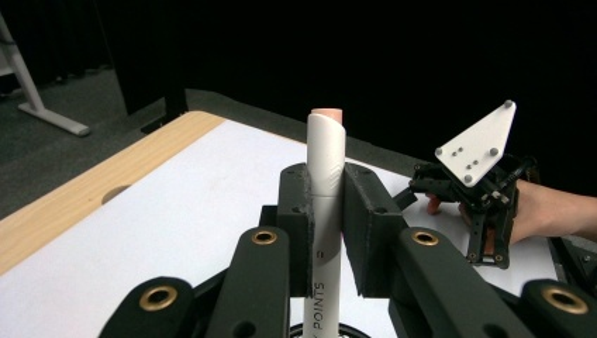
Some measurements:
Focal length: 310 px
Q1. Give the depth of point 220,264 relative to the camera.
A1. The depth is 0.319 m.

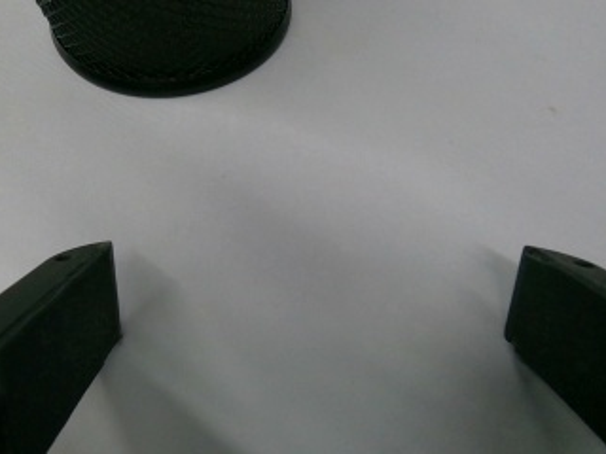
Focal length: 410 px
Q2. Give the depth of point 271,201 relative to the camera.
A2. The depth is 0.112 m.

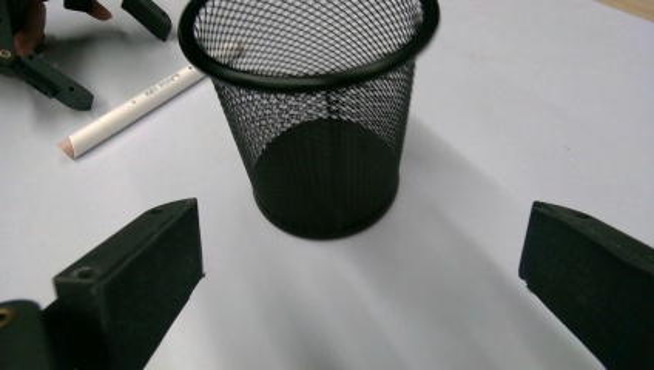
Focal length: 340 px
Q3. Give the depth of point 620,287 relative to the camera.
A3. The depth is 0.059 m.

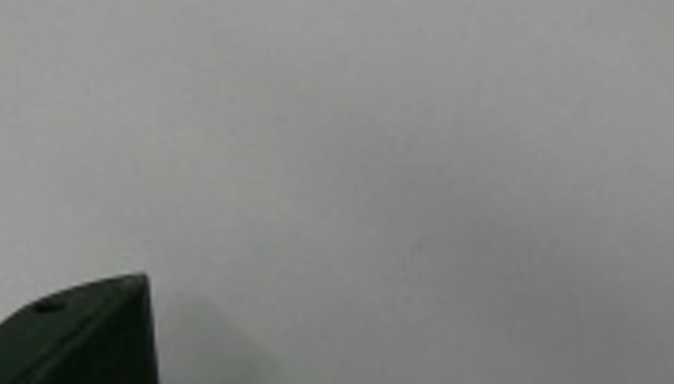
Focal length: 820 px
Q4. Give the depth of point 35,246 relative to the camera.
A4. The depth is 0.117 m.

